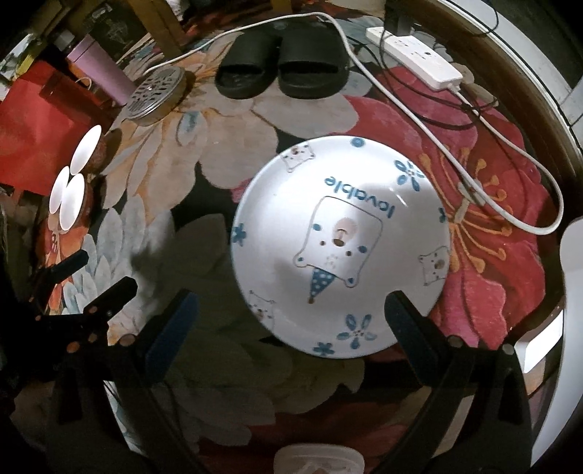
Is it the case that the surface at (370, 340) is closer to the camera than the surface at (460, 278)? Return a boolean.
true
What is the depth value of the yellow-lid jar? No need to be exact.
not found
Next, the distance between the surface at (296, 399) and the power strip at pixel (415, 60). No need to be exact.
approximately 0.50 metres
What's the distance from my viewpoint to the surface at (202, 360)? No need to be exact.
approximately 0.22 metres
